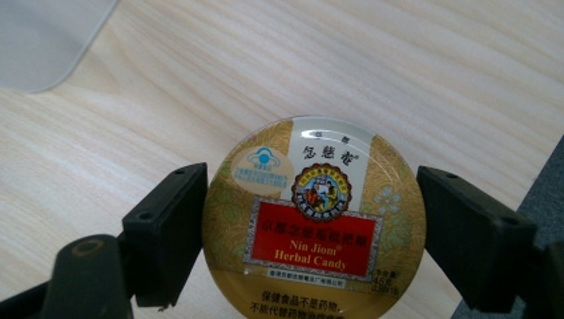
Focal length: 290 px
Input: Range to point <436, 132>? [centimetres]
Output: About 15.4 centimetres from the camera.
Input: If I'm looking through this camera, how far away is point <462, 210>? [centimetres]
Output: That's 7.4 centimetres.
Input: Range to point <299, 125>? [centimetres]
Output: It's 8.0 centimetres away.
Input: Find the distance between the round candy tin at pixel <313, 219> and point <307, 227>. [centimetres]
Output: About 0.3 centimetres, straight-line.
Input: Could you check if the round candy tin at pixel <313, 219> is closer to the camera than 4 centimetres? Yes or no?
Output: no
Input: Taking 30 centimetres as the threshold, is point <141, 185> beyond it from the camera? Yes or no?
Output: no
